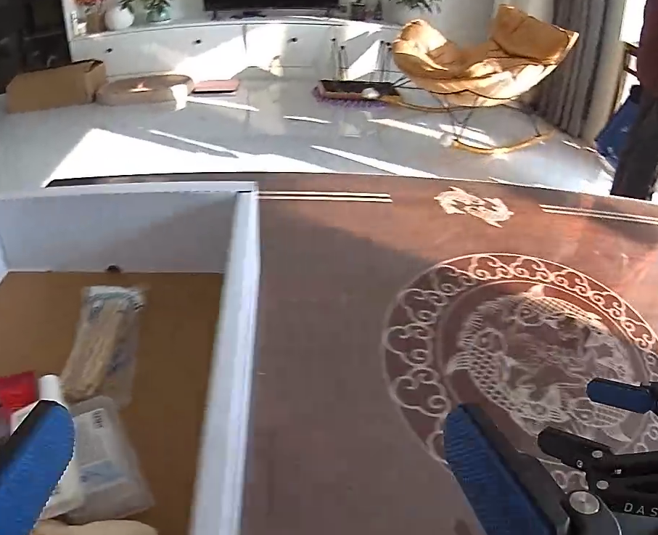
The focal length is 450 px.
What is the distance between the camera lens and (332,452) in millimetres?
312

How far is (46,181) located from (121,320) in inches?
67.64

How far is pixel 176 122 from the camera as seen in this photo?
212.4 centimetres

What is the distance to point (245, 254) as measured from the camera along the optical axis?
320 mm

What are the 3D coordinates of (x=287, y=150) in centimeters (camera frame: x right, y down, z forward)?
(-17.2, -51.1, 190.3)

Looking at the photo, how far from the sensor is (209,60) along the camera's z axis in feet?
8.487

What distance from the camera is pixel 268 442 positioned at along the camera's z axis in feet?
1.026

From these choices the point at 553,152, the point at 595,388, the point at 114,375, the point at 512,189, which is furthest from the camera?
the point at 553,152

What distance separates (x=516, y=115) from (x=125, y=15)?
8.529 feet

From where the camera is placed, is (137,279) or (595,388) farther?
(137,279)

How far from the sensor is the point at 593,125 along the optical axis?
7.698 feet

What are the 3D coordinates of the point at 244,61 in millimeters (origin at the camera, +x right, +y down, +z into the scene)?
(-500, -1329, 2617)

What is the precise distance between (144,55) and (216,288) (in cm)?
272.3

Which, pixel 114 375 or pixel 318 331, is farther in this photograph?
pixel 318 331

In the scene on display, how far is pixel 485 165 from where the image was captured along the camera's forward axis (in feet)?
6.324

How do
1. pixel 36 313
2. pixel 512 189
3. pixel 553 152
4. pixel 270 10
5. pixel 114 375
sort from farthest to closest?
pixel 270 10, pixel 553 152, pixel 512 189, pixel 36 313, pixel 114 375

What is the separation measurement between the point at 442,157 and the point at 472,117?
65.2cm

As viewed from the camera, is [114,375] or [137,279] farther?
[137,279]

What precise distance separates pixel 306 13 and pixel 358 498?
298.2cm

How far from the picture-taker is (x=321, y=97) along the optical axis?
2.448 meters

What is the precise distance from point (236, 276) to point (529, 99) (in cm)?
304.9

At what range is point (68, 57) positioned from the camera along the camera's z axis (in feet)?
8.021

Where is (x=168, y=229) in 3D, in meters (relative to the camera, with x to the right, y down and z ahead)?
(-0.152, -0.037, 0.406)
